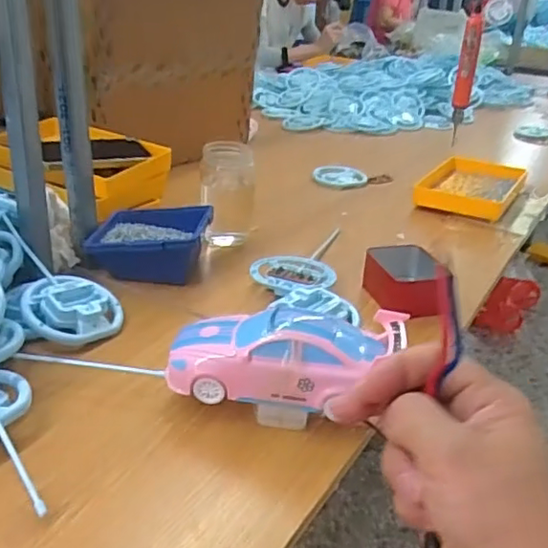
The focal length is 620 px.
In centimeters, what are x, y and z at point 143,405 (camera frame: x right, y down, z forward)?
(-12.2, 12.3, 57.7)

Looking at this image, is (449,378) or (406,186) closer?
(449,378)

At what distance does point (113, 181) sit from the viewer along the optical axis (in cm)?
84.8

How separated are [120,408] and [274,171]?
0.712 m

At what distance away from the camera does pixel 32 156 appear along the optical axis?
2.230 ft

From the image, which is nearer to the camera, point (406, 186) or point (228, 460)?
point (228, 460)

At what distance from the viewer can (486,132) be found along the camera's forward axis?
1.849 meters

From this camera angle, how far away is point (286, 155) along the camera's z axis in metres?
1.309

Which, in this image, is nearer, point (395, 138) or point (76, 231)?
point (76, 231)

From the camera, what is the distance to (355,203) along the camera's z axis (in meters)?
1.069

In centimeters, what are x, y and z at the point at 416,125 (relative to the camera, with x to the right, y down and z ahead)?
(36.2, -37.7, 157.3)

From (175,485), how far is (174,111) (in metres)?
0.833

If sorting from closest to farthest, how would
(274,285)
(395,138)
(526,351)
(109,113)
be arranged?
(274,285) < (109,113) < (395,138) < (526,351)

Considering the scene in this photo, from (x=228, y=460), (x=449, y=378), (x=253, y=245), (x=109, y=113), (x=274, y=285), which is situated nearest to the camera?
(x=449, y=378)

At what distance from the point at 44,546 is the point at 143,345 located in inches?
9.76

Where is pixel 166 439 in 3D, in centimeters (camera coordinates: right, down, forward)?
(-9.3, 14.3, 53.3)

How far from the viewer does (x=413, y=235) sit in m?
0.950

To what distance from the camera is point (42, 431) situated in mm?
528

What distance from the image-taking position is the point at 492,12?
2300mm

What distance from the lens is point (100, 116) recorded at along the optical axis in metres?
1.051

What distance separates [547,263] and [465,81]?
5.042 ft

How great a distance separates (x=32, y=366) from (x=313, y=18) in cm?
218.9

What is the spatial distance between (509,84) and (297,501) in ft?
6.349
